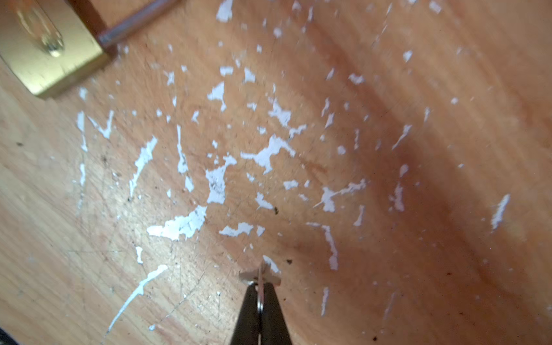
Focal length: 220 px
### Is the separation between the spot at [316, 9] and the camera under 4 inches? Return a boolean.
False

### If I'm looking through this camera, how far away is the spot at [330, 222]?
6.3 inches.

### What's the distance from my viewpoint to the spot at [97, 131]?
5.1 inches.

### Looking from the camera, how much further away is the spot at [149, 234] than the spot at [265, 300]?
2.2 inches.

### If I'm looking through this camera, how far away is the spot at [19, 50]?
4.2 inches.

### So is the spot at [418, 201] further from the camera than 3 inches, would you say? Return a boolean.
True

